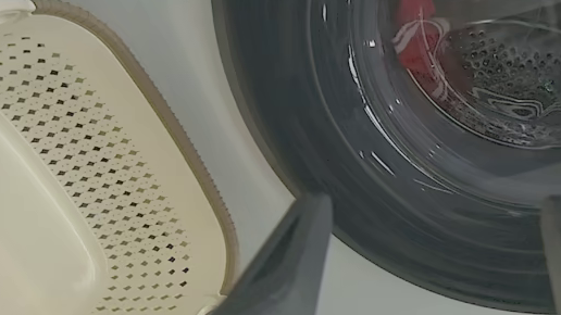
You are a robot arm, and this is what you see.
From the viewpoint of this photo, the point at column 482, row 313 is 46.8 cm away.
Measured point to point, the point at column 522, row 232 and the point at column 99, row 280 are 37.1 cm apart.
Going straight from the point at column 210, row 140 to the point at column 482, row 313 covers 28.8 cm.
